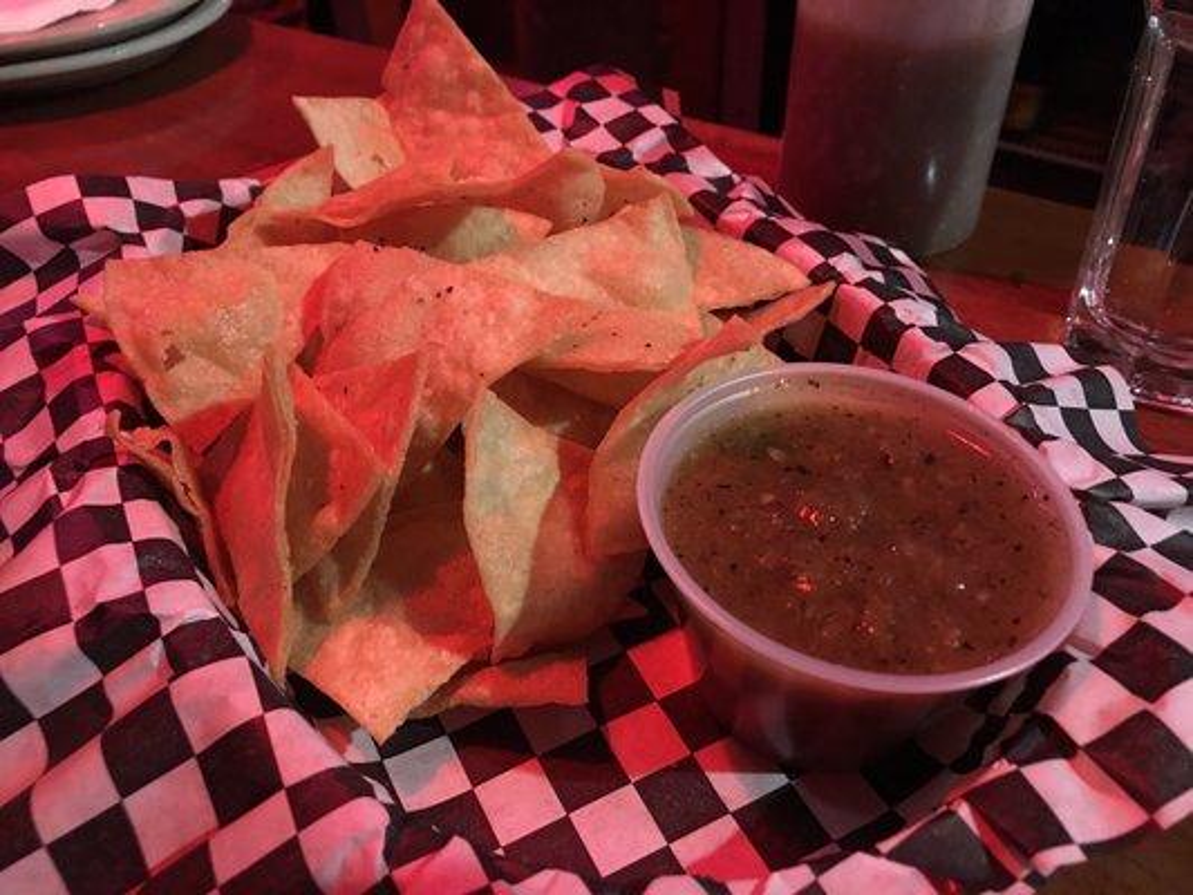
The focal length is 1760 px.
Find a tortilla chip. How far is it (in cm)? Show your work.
Location: (262, 517)
Endpoints: (269, 356), (269, 670)
Size in the image = 670 - 356 = 314 px
Physical size ≈ 5.2 cm
Depth = focal length · physical size / size in the image = 1760 · 5.2 / 314 = 29.1 cm
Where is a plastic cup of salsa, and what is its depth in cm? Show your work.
Location: (804, 681)
Endpoints: (831, 766), (853, 368)
Size in the image = √((853 - 831)² + (766 - 368)²) = 399 px
Physical size ≈ 6.4 cm
Depth = focal length · physical size / size in the image = 1760 · 6.4 / 399 = 28.2 cm
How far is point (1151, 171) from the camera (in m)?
0.368
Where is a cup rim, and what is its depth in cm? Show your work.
Location: (842, 672)
Endpoints: (641, 466), (1088, 600)
Size in the image = √((1088 - 641)² + (600 - 466)²) = 467 px
Physical size ≈ 7.4 cm
Depth = focal length · physical size / size in the image = 1760 · 7.4 / 467 = 27.9 cm
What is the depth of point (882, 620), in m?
0.275
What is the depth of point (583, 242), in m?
0.344
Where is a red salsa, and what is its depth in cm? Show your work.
Location: (865, 538)
Endpoints: (668, 488), (1057, 582)
Size in the image = √((1057 - 668)² + (582 - 488)²) = 400 px
Physical size ≈ 6.5 cm
Depth = focal length · physical size / size in the image = 1760 · 6.5 / 400 = 28.6 cm
